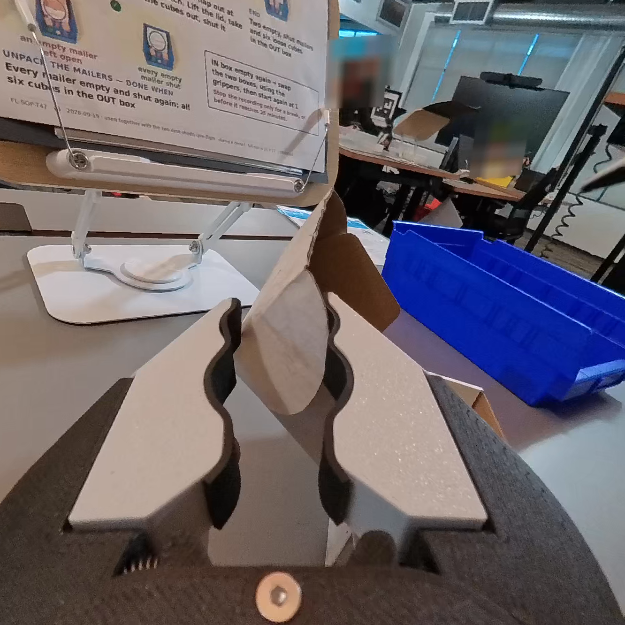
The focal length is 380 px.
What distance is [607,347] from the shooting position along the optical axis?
1.714 ft

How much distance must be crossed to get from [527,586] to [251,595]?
0.040 m

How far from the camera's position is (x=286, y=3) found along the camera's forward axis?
35.5 centimetres

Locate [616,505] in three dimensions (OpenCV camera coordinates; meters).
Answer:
(0.245, 0.159, 0.316)

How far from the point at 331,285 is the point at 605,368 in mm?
350

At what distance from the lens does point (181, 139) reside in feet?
0.972

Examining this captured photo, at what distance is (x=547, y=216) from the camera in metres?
1.241

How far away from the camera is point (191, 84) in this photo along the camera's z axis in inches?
11.77

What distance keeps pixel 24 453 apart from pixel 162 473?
20.1 centimetres

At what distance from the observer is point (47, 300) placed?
32.6cm

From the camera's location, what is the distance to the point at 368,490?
0.067 metres

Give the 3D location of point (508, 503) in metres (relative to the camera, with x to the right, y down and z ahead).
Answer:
(0.034, 0.034, 0.067)

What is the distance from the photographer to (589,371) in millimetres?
410

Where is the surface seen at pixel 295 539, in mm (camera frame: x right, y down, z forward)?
(-11, 131, 207)

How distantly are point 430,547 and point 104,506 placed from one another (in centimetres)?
5.5

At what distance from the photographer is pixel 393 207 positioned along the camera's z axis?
343.8cm
